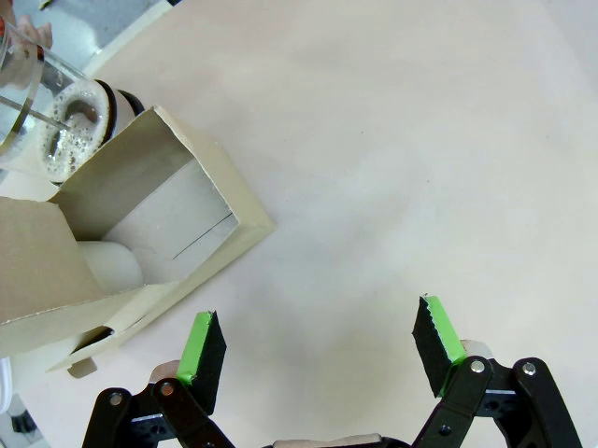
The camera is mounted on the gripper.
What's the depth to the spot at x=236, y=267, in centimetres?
25 centimetres

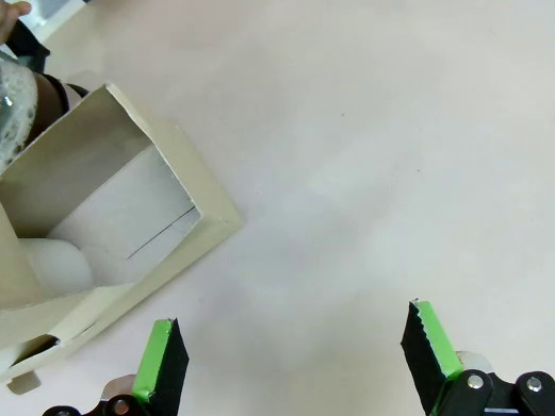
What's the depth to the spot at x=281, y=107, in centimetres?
25 centimetres

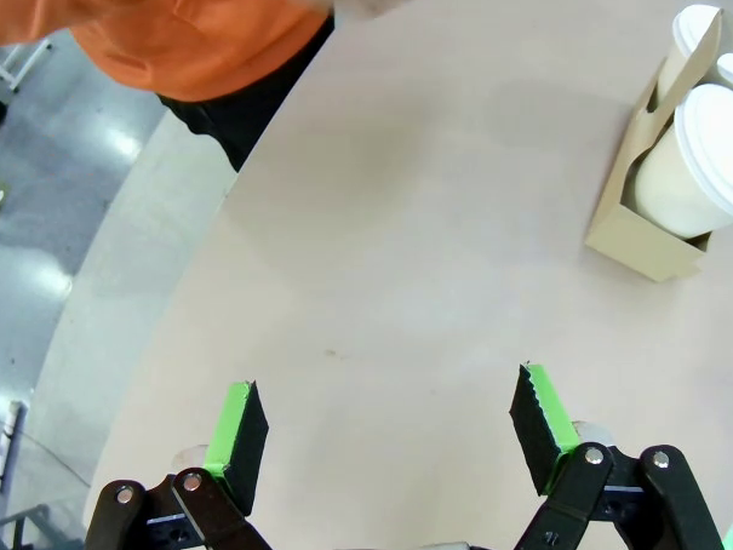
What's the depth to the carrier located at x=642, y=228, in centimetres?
28 centimetres

